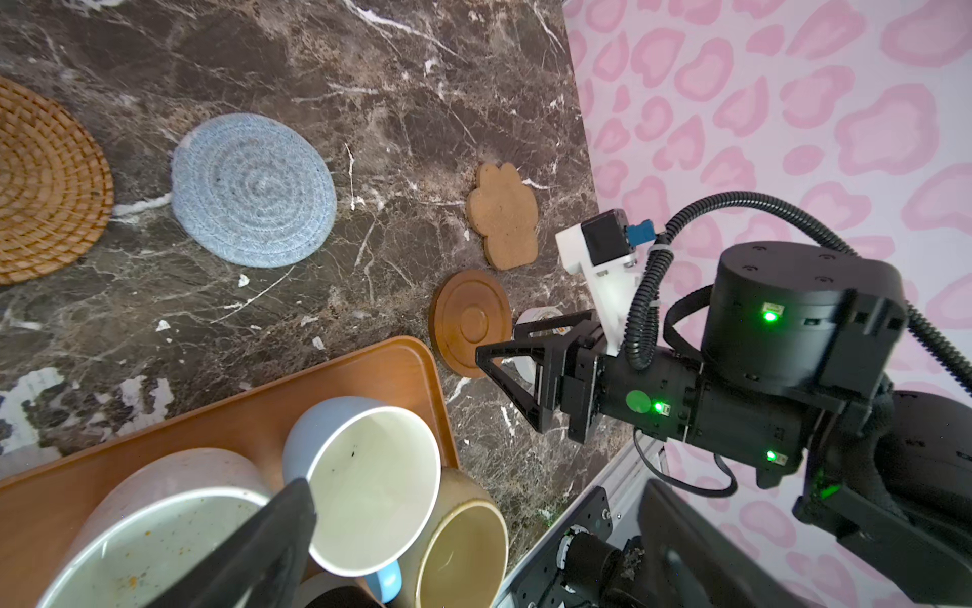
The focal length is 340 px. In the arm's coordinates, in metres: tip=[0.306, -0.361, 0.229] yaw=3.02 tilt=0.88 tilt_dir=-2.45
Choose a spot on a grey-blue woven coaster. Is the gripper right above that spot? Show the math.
Grey-blue woven coaster: at (254, 199)
Spot straight below the gripper: (330, 428)
Error right in the image ~ -0.031 m
Error up in the image ~ 0.142 m
Image right, in the arm's axes = (cos(yaw), sin(yaw)) = (cos(3.02), sin(3.02)) = (-0.993, 0.121)
Image up, in the arm's axes = (-sin(yaw), cos(yaw)) = (-0.121, -0.993)
Move = error right * image right + error up * image up = -0.031 * (-0.993, 0.121) + 0.142 * (-0.121, -0.993) = (0.014, -0.145) m
New position = tip + move = (0.306, -0.361) + (0.014, -0.145) = (0.320, -0.506) m
Distance to move = sqrt(0.014**2 + (-0.145)**2) = 0.146 m
Lined up (within 0.02 m)? 0.146 >= 0.02, so no
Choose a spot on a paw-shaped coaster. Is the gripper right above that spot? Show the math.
Paw-shaped coaster: at (501, 205)
Spot straight below the gripper: (330, 428)
Error right in the image ~ 0.217 m
Error up in the image ~ 0.201 m
Image right, in the arm's axes = (cos(yaw), sin(yaw)) = (cos(3.02), sin(3.02)) = (-0.993, 0.121)
Image up, in the arm's axes = (-sin(yaw), cos(yaw)) = (-0.121, -0.993)
Move = error right * image right + error up * image up = 0.217 * (-0.993, 0.121) + 0.201 * (-0.121, -0.993) = (-0.240, -0.173) m
New position = tip + move = (0.306, -0.361) + (-0.240, -0.173) = (0.066, -0.534) m
Distance to move = sqrt((-0.240)**2 + (-0.173)**2) = 0.296 m
Lined up (within 0.02 m)? 0.296 >= 0.02, so no
